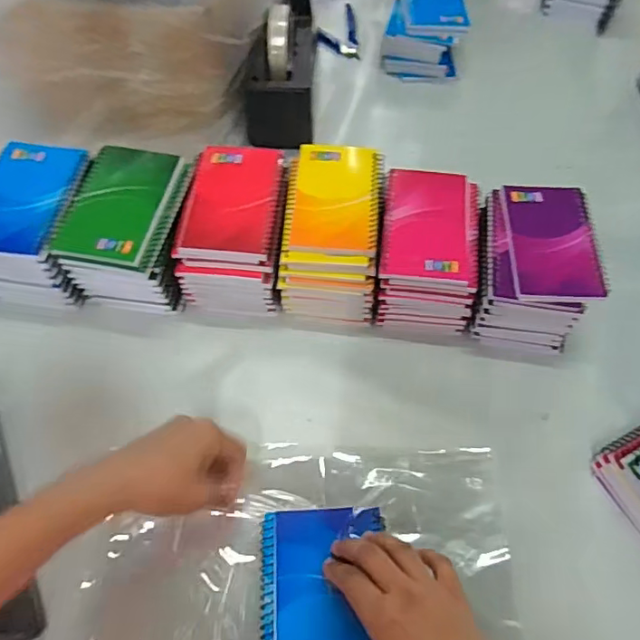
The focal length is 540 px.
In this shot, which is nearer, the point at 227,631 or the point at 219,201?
the point at 227,631

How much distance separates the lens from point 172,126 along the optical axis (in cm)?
58.7

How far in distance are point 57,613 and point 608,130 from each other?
0.915 meters

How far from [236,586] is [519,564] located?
252 mm

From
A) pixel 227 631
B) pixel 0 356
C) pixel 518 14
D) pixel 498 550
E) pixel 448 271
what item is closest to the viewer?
pixel 227 631

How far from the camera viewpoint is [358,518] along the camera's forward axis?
411 millimetres

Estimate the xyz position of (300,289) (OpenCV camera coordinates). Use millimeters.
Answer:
(-18, -29, 519)

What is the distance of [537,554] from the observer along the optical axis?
474 mm

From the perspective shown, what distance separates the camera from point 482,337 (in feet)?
1.796

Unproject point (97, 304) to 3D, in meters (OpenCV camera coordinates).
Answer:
(-0.225, -0.015, 0.561)

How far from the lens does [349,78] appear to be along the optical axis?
0.789 metres

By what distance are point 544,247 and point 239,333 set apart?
1.011ft

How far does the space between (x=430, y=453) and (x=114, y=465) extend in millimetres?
268

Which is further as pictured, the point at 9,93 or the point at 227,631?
the point at 9,93

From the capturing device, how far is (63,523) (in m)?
0.323

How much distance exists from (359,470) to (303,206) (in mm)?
254

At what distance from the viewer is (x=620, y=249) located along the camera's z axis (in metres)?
0.672

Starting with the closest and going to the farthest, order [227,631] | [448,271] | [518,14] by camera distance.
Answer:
1. [227,631]
2. [448,271]
3. [518,14]

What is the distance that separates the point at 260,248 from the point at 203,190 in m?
0.088

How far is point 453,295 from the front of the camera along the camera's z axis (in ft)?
1.646

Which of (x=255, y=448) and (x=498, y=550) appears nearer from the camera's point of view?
(x=498, y=550)

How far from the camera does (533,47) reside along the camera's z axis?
2.833ft

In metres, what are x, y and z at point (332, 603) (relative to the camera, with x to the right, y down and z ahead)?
(0.009, 0.202, 0.383)
